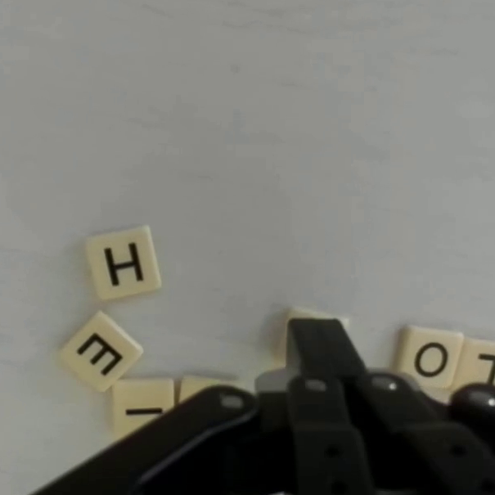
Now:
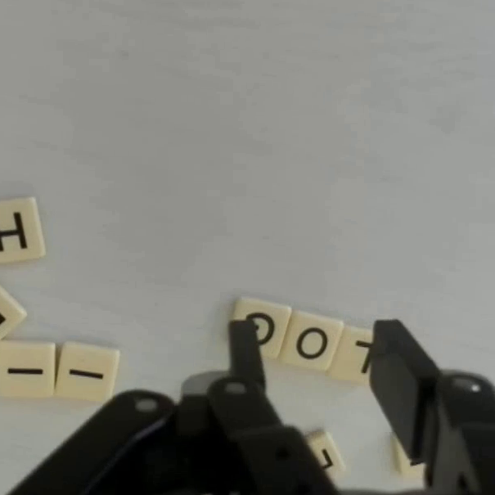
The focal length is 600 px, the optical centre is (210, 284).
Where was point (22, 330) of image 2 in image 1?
[139, 367]
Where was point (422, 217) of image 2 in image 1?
out of view
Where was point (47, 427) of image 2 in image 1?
hidden
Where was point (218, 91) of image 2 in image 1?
[335, 100]
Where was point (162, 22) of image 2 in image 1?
[274, 33]
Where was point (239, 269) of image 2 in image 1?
[363, 287]
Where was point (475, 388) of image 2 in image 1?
on the gripper
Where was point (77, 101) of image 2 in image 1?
[189, 123]
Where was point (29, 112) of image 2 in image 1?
[141, 138]
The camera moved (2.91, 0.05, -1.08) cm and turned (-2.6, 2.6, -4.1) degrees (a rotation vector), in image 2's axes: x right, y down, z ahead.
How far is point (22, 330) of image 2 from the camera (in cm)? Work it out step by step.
In image 1: (139, 367)
Lens distortion: small
Without the rotation = (139, 367) rotated by (2.6, -2.6, 4.1) degrees = (107, 334)
Shift in x = 107 − 22 = 85 px
Pixels from centre = 107 − 210 = -103 px
Depth = (focal length × move right − pixels from centre × move ahead) / shift = (600 × 2.91 − (-103) × (-1.08)) / 85 = (1746 − 111.24) / 85 = 1634.76 / 85 = 19.2 cm
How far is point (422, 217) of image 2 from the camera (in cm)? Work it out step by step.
In image 1: out of view, so can't triangulate
Depth by eye ≈ 20.0 cm
